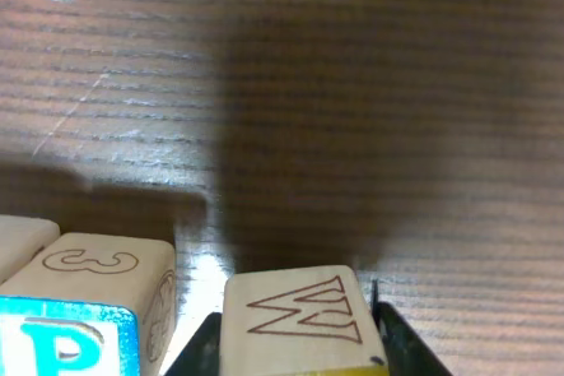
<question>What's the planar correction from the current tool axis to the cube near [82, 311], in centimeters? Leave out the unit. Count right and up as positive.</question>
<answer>[-4.0, +1.7]</answer>
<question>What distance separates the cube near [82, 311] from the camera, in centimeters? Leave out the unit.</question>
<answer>8.0</answer>
